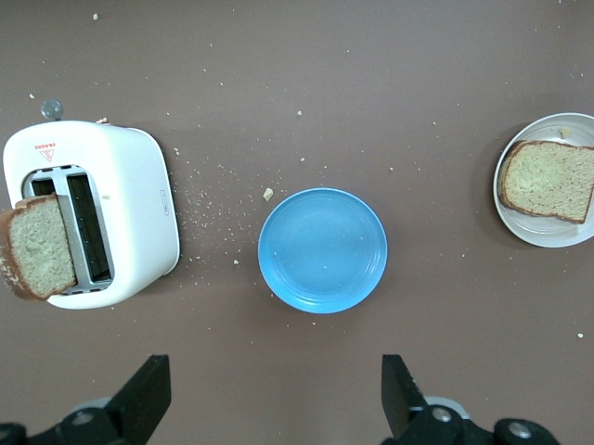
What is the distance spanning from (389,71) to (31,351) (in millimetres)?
747

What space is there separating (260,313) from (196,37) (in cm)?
43.7

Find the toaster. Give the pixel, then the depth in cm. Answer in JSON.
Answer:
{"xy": [129, 213], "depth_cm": 41.9}

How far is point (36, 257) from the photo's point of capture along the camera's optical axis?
1.222ft

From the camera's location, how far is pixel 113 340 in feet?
1.991

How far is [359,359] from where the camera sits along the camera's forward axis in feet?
1.979

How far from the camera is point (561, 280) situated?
1.882 feet

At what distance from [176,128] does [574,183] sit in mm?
601

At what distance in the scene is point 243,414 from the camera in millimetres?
625

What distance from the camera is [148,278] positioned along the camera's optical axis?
1.538 ft

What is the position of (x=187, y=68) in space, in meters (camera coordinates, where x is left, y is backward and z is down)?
(0.169, -0.533, -0.236)

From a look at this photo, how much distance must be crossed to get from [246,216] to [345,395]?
1.148 ft

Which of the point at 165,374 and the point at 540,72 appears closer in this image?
the point at 165,374

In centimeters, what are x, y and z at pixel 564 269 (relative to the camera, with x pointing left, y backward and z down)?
(-42.4, -57.1, 6.9)

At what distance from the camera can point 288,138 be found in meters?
0.547

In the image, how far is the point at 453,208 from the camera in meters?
0.559

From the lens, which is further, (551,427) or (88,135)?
(551,427)

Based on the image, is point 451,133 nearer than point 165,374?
No
